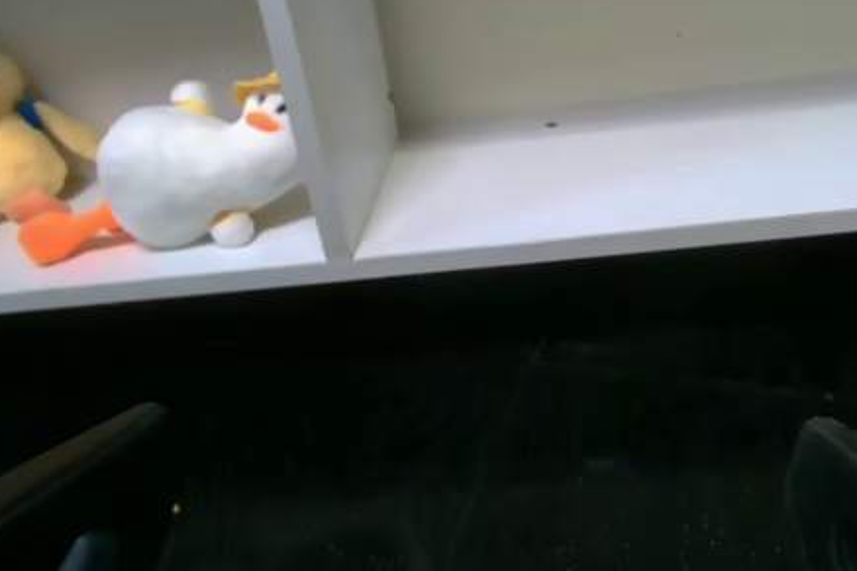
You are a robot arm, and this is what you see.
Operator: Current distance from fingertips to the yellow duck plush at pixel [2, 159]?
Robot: roughly 429 millimeters
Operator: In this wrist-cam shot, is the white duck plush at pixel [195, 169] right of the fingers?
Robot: no
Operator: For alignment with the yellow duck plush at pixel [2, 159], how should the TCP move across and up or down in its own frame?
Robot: 306 millimeters left; 79 millimeters down
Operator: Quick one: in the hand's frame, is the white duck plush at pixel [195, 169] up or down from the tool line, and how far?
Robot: 57 millimeters down
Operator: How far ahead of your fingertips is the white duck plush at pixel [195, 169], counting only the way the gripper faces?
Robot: roughly 226 millimeters
